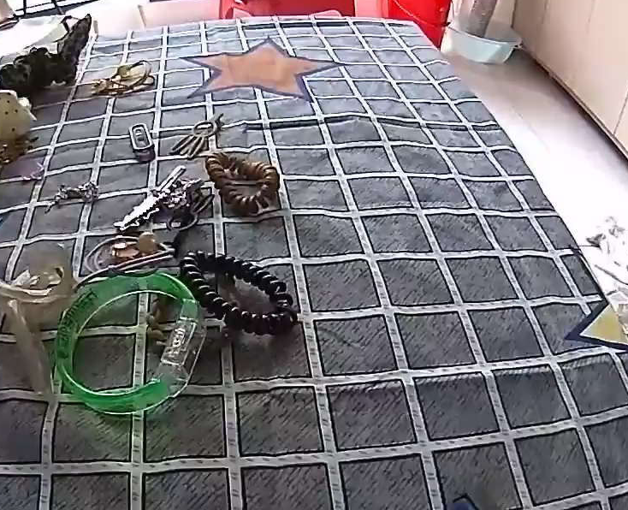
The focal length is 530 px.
nearer the camera, point <438, 53> or point <553, 252>: Point <553, 252>
point <162, 432> camera range: 22 cm
3D distance between point <553, 252> and point <438, 53>: 30 cm
estimated depth of point <484, 185>: 37 cm
